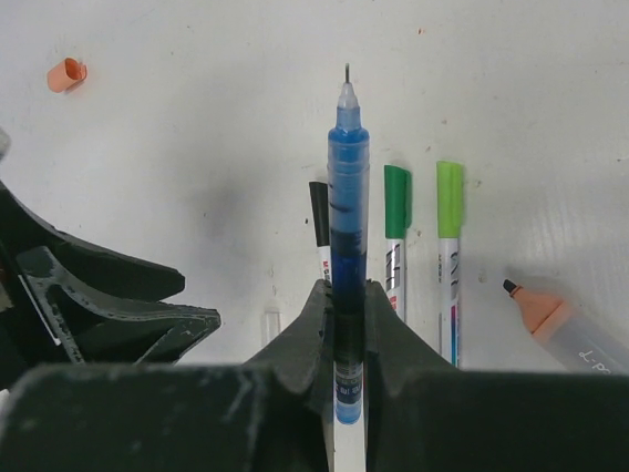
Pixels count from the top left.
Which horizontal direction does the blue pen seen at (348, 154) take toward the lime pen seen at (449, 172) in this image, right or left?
Right.
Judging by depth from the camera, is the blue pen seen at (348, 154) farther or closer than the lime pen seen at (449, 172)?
Closer.
